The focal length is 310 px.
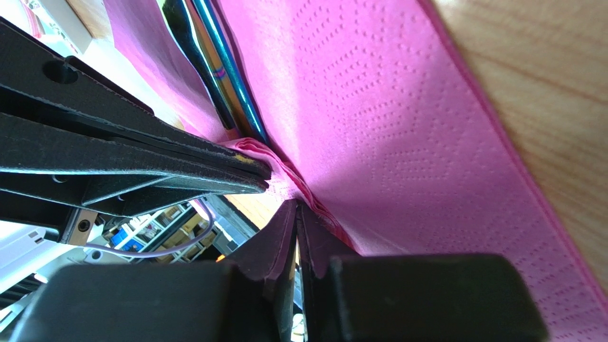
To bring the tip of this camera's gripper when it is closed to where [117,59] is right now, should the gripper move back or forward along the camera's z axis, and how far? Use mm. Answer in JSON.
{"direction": "forward", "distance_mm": 105}

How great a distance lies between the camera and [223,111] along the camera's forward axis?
0.127 metres

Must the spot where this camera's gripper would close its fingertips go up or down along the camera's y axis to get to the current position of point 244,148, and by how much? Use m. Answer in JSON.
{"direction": "up", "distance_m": 0.026}

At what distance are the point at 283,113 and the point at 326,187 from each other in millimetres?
33

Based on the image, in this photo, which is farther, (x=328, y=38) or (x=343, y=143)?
(x=343, y=143)

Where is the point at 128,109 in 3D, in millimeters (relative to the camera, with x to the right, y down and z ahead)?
(-62, -22, 110)

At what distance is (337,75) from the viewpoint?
6.2cm

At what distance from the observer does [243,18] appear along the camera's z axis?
0.074m

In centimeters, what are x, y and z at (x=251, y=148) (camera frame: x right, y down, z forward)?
(-2.0, -0.9, 12.8)

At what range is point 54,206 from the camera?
0.144 metres

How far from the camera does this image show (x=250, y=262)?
0.075 meters

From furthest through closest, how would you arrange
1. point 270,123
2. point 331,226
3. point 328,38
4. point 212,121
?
point 212,121
point 331,226
point 270,123
point 328,38

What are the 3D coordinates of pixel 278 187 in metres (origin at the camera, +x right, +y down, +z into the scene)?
(-0.010, 0.008, 0.143)

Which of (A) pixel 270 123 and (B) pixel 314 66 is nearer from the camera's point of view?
(B) pixel 314 66

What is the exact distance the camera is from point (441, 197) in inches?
2.56

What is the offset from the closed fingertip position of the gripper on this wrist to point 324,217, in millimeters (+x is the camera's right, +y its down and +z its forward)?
(11, 3, -21)

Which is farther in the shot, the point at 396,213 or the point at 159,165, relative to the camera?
the point at 159,165

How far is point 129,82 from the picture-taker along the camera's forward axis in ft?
0.943

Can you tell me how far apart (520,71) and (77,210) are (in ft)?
0.577

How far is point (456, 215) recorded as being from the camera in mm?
66

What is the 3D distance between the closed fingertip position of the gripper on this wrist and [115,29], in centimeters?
14.5

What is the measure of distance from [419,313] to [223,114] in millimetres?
115

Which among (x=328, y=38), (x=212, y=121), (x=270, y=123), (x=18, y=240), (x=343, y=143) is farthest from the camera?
(x=18, y=240)

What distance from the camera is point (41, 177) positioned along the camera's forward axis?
0.121 metres

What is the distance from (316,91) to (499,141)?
0.039 m

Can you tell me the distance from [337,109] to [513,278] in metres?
0.048

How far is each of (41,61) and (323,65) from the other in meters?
0.097
